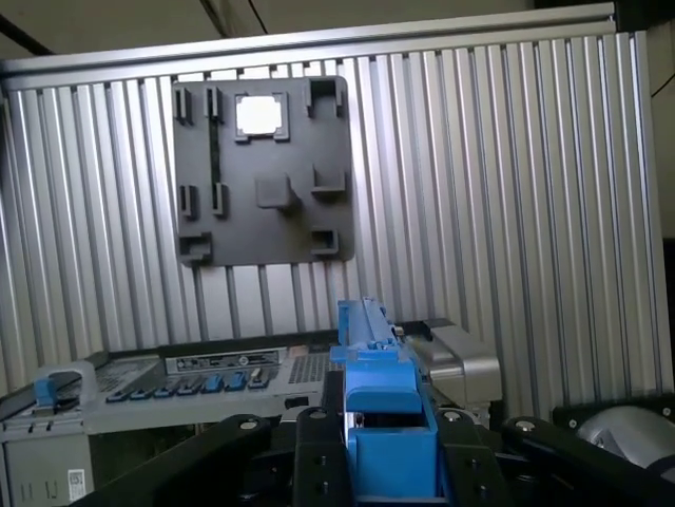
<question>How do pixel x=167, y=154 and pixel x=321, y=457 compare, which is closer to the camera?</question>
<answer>pixel x=321, y=457</answer>
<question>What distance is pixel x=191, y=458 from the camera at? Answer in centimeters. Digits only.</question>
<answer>9.4</answer>
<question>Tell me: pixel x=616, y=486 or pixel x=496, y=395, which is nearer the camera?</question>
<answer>pixel x=616, y=486</answer>
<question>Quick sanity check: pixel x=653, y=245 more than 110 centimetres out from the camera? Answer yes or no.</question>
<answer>No.</answer>
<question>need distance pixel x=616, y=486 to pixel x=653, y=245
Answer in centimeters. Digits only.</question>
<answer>55.1</answer>
